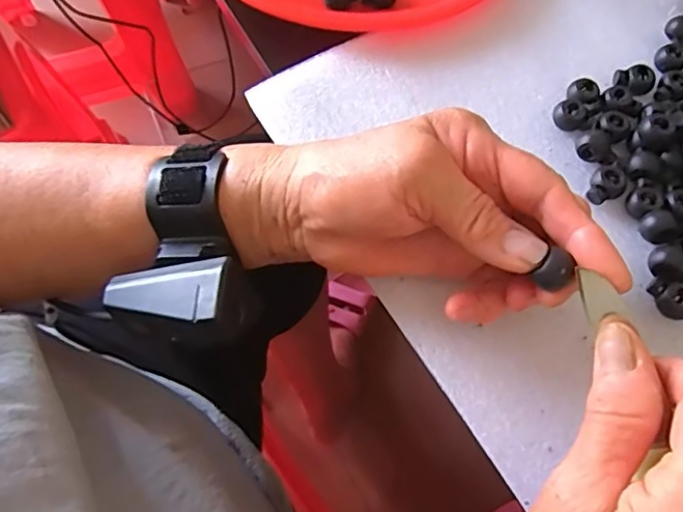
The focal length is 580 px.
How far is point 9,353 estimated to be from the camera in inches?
10.14

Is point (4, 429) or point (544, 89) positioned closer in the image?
point (4, 429)

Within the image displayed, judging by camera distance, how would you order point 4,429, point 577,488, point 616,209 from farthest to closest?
point 616,209 > point 4,429 > point 577,488

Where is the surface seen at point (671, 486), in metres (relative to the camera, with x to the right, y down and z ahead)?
(0.099, 0.069, 0.176)

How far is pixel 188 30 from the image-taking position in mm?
1361

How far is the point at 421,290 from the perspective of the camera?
28.6cm

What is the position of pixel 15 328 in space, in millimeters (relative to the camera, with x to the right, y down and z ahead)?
(-145, 31, 271)

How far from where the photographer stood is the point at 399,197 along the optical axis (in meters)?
0.23

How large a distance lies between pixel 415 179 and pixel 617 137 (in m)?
0.15

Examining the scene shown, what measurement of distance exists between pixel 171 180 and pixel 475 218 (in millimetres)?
139

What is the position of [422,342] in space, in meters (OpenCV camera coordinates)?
(0.039, 0.040, 0.277)

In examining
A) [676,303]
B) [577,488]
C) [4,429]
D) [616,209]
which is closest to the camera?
[577,488]

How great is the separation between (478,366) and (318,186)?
111 millimetres

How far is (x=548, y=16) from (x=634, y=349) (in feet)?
0.78

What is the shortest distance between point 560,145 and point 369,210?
14.5cm

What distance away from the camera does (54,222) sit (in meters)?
0.29

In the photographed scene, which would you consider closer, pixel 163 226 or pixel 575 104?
pixel 163 226

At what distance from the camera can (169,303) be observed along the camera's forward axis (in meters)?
0.26

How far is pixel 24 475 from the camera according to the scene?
220 mm

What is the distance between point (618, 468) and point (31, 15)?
146.5cm

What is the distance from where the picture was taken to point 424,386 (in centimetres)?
95.4

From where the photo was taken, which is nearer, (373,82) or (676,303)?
(676,303)

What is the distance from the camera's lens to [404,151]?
0.23 meters
